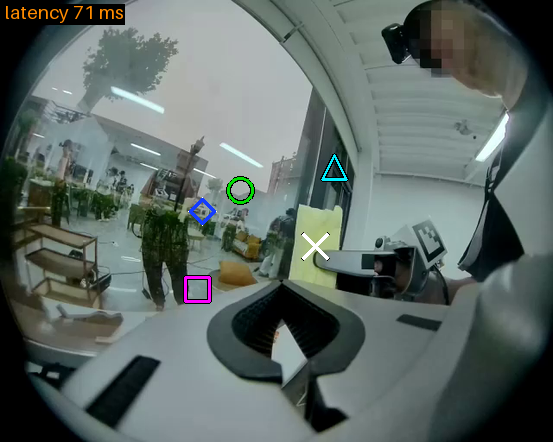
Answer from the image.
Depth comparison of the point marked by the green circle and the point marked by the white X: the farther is the point marked by the green circle.
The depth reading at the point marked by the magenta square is 0.547 m.
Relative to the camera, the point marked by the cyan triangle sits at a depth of 1.151 m.
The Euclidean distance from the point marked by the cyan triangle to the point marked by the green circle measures 0.921 m.
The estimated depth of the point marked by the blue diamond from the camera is 0.614 m.
